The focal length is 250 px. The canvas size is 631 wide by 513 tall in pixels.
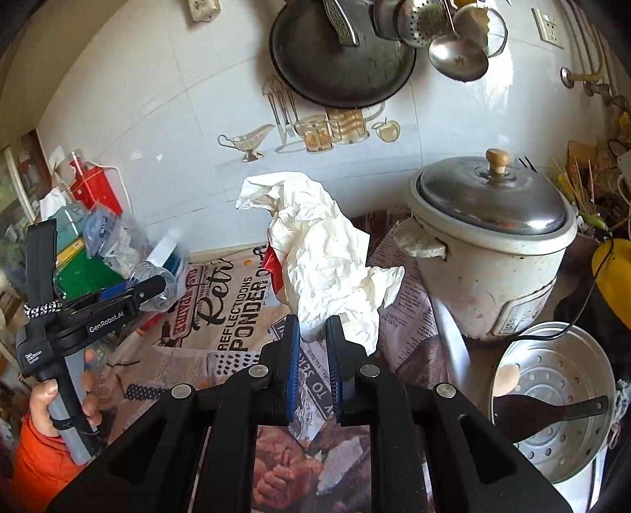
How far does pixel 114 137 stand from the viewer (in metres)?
0.453

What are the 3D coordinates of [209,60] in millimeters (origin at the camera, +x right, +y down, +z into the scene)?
(-206, -395, 343)

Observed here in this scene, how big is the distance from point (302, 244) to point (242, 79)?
0.434 m

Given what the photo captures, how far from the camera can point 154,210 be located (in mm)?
591

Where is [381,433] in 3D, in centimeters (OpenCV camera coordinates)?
(1.6, 4.1, 4.6)

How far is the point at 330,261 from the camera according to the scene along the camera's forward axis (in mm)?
132

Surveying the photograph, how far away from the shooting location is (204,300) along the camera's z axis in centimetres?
54.8

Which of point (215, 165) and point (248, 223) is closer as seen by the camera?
point (215, 165)

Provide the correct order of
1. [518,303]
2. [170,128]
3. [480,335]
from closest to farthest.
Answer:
[518,303] < [480,335] < [170,128]

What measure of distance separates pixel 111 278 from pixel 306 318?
2.374 feet

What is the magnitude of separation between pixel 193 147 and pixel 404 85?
18.02 inches

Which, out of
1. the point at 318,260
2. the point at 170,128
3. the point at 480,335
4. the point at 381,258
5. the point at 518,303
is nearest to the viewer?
the point at 318,260

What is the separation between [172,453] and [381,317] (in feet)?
1.088

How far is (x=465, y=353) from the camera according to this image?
0.856 feet

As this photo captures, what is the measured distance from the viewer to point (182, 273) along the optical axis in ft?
1.842

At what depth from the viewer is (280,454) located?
0.810ft

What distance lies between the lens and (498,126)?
342mm

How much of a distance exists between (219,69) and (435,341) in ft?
1.932

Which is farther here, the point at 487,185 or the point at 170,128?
the point at 170,128

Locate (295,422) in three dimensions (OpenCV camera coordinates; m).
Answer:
(-0.027, 0.228, 0.285)

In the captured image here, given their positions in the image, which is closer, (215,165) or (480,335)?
(480,335)

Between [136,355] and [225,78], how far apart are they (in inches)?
25.26

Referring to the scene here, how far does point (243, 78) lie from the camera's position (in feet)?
1.216
